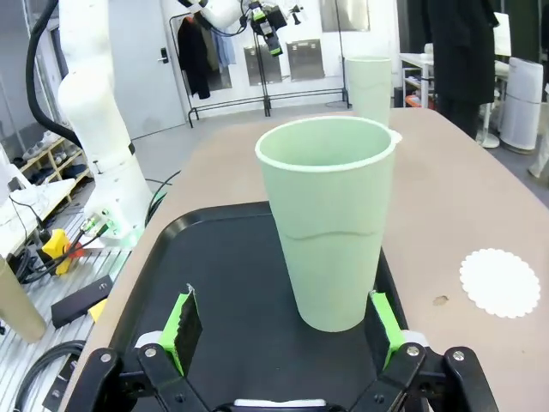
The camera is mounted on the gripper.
the bare coaster @ [502, 281] observed depth	0.8 feet
dist the bare coaster @ [502, 281] to the surface at [455, 84]	6.1 feet
depth to the surface at [136, 119]	12.5 feet
sensor-to-surface at [256, 70] distance	11.9 feet
the surface at [455, 84] vs the surface at [121, 380] nearer	The surface at [121, 380]
